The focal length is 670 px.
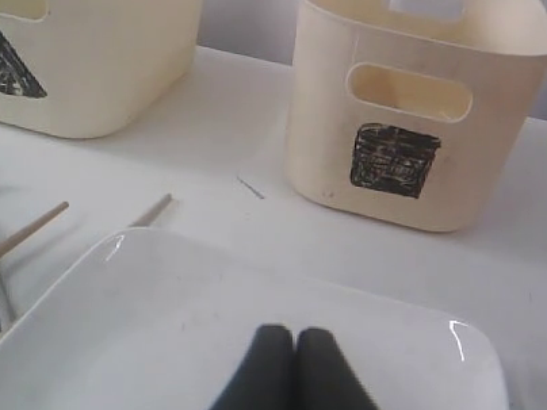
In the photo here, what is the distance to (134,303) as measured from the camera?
0.370 meters

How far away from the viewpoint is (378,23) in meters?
0.626

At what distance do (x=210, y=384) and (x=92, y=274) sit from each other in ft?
0.308

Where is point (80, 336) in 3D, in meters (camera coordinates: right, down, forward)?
(-0.097, 0.066, 0.344)

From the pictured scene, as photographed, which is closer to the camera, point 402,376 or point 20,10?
point 402,376

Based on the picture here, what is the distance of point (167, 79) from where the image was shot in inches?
24.41

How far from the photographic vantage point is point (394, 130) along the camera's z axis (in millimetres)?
432

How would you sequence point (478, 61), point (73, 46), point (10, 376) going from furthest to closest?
point (73, 46), point (478, 61), point (10, 376)

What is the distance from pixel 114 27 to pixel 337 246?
0.225 meters

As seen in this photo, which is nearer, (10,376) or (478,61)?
(10,376)

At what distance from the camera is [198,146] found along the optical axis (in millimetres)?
551

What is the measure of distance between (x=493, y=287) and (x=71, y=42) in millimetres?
337

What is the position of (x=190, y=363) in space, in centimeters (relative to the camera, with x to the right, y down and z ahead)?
(-4.2, 8.1, 34.3)

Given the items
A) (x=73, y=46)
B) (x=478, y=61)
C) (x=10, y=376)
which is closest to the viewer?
(x=10, y=376)

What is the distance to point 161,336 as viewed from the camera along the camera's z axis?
0.357 metres

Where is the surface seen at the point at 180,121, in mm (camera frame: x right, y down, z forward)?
(-81, -74, 588)

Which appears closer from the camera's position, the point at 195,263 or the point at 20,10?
the point at 195,263

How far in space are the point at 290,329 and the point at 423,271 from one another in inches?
4.74

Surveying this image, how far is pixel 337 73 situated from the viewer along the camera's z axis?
41.5 cm

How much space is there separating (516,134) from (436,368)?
0.538 feet

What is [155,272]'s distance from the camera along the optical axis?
38.8 cm

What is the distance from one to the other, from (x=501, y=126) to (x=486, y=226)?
4.38 inches

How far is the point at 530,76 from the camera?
0.389 meters
